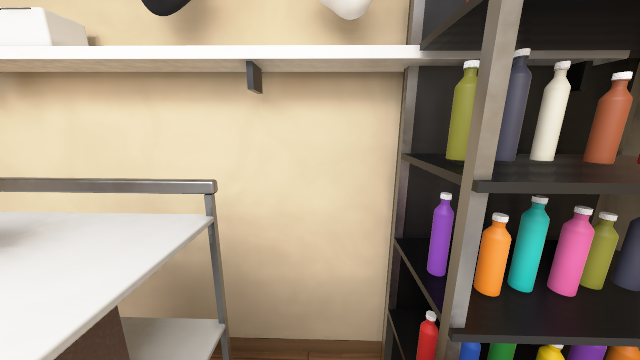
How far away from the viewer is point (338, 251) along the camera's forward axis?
127.2cm

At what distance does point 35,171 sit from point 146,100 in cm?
74.2

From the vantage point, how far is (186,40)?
1.046 meters

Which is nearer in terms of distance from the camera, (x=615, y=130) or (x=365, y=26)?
(x=615, y=130)

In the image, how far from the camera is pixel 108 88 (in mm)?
1102

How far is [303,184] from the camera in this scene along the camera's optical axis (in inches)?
46.80

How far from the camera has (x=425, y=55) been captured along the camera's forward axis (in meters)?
0.820

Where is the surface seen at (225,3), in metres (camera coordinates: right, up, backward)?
(-0.413, 0.772, -1.008)

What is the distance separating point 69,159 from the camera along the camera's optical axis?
118.7cm

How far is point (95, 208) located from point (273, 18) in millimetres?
1350

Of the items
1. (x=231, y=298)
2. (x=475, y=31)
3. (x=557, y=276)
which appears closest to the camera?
(x=475, y=31)

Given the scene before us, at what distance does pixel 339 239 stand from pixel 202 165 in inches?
32.08

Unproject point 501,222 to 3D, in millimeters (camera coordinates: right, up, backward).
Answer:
(514, -120, -652)

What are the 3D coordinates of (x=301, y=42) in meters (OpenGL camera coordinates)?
(-0.083, 0.618, -1.037)

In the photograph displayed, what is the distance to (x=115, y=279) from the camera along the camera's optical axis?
1.245 feet

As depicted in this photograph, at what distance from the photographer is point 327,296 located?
1341 millimetres

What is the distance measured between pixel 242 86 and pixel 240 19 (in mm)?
278

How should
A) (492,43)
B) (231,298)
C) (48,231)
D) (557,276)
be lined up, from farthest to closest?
(231,298) > (557,276) > (48,231) > (492,43)

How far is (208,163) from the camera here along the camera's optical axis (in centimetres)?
117.5

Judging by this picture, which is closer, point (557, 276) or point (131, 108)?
point (557, 276)

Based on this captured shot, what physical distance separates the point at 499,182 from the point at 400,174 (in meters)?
0.530

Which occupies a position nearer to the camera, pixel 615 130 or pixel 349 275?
pixel 615 130

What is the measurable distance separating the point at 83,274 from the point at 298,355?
138.9 cm
